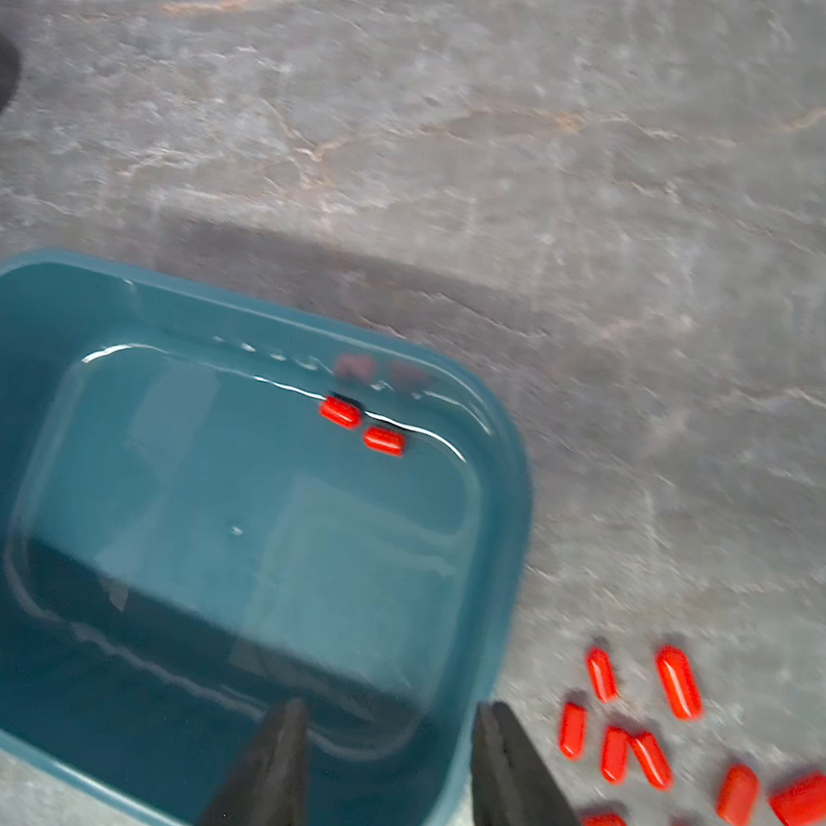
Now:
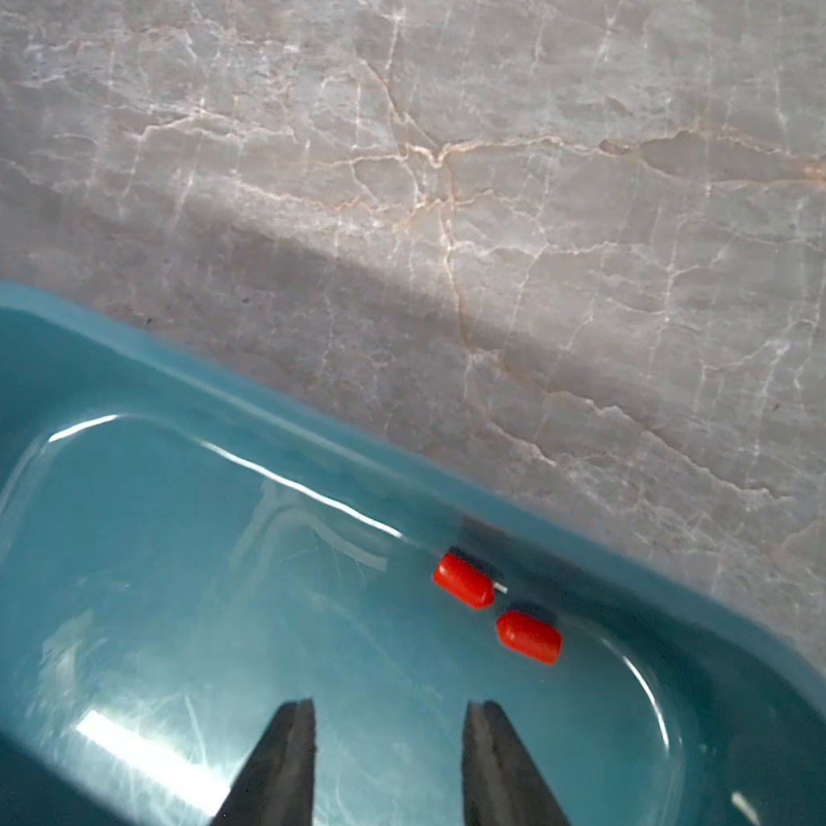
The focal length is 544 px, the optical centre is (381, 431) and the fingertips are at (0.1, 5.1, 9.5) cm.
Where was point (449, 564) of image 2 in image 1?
[330, 403]
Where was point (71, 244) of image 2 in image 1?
[90, 248]
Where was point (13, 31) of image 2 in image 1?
[44, 121]
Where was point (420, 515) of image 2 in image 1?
[309, 372]
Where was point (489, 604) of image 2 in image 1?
[356, 424]
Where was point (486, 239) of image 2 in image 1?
[351, 201]
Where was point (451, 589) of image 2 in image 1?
[332, 417]
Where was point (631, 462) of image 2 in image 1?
[453, 328]
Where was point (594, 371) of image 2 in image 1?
[425, 274]
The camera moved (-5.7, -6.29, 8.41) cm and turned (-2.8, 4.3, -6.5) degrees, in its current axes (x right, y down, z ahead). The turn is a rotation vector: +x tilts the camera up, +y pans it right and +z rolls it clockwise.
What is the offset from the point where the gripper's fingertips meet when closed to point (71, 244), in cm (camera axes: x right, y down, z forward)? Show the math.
Match in image 1: (90, 248)
Lens distortion: small, but non-square pixels can throw off triangulation
Depth by eye ≈ 18.7 cm
Right of the camera ≈ -10.7 cm
Down from the camera ≈ -6.0 cm
Offset = (right, down, depth) − fingertips = (-10.7, -6.0, 18.7) − (0.1, 5.1, 9.5) = (-10.8, -11.1, 9.2) cm
Between the fingers? no
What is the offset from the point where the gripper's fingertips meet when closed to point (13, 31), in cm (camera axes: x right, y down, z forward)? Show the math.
Match in image 1: (44, 121)
Lens distortion: small
Without the rotation = (44, 121) rotated by (2.8, -4.3, 6.5) degrees = (15, 26)
Shift in y = 26 − 31 = -5 px, too small to triangulate
Depth by eye ≈ 19.9 cm
Right of the camera ≈ -13.6 cm
Down from the camera ≈ -13.7 cm
Offset = (right, down, depth) − fingertips = (-13.6, -13.7, 19.9) − (0.1, 5.1, 9.5) = (-13.7, -18.8, 10.4) cm
Between the fingers? no
